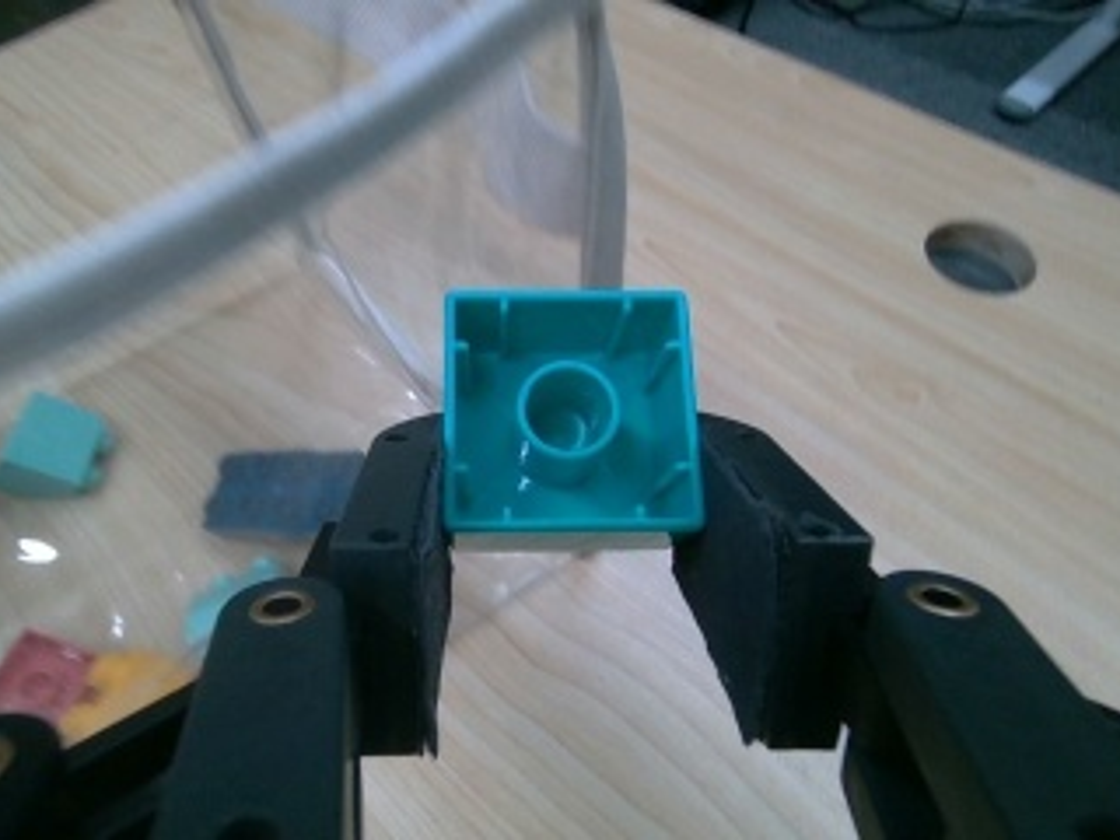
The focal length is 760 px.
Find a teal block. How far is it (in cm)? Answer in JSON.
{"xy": [61, 442], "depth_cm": 29.5}
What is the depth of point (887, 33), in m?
1.590
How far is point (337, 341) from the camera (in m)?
0.344
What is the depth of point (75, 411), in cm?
30.4
